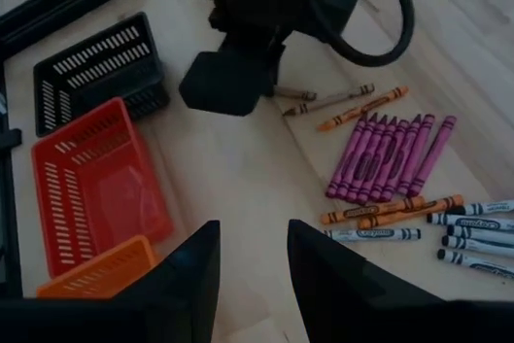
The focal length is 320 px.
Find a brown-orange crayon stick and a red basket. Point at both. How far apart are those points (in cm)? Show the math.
Brown-orange crayon stick: pixel (439, 205), depth ≈ 25.6 cm
Red basket: pixel (102, 207), depth ≈ 34.8 cm
Gap across the image ≈ 31.0 cm
Depth gap = 34.8 - 25.6 = 9.2 cm
Total distance = √(gap across the image² + depth gap²) = √(31.0² + 9.2²) = 32.3 cm
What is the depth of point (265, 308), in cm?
27.0
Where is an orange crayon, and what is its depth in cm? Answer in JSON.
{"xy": [398, 92], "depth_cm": 30.4}
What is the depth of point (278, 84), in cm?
34.7
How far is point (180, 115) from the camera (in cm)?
36.7
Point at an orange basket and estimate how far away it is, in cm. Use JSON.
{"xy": [96, 281], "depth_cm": 28.8}
